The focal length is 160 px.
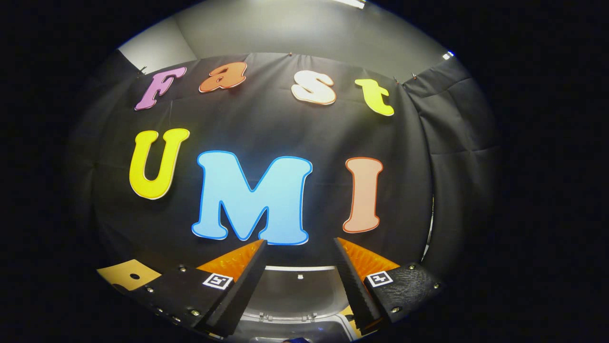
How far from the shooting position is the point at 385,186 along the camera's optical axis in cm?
48.1

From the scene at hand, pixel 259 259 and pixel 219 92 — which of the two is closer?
pixel 259 259

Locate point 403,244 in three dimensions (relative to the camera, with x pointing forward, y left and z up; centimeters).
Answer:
(44.3, -40.0, -31.1)

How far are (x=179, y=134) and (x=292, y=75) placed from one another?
1.625ft

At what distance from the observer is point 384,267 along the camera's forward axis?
0.08m

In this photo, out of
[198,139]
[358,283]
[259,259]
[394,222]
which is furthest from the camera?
[394,222]

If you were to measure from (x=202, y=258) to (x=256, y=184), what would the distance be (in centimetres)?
33.7

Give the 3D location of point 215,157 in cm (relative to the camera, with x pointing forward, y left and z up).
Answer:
(38.5, 25.2, 5.7)

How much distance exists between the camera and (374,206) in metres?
0.46

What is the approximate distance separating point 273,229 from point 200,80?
0.72 m

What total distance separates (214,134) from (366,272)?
50.1 cm

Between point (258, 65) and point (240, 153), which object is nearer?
point (240, 153)

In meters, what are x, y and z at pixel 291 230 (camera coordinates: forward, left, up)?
(0.396, 0.030, -0.172)

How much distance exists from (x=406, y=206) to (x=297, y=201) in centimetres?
42.1

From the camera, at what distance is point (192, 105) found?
1.290 ft

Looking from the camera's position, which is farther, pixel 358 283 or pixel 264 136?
pixel 264 136

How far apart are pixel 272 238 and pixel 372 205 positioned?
34.0cm

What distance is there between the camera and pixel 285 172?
1.367 feet

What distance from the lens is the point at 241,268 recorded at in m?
0.08

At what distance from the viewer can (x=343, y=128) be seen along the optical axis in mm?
481

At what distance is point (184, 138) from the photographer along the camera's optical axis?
373 millimetres

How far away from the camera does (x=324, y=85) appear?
1.656ft

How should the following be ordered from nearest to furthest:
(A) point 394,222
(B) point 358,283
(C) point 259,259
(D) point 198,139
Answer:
(B) point 358,283
(C) point 259,259
(D) point 198,139
(A) point 394,222
